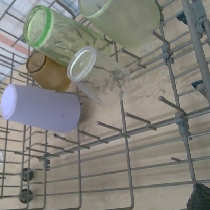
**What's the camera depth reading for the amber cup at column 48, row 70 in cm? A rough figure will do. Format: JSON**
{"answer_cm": 39}

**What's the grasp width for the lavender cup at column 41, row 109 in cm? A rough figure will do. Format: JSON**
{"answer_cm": 7}

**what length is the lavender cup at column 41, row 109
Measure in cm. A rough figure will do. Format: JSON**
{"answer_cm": 14}

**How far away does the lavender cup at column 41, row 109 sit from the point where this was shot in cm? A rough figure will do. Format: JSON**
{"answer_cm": 35}

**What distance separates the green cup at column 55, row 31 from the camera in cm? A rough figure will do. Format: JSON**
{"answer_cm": 29}

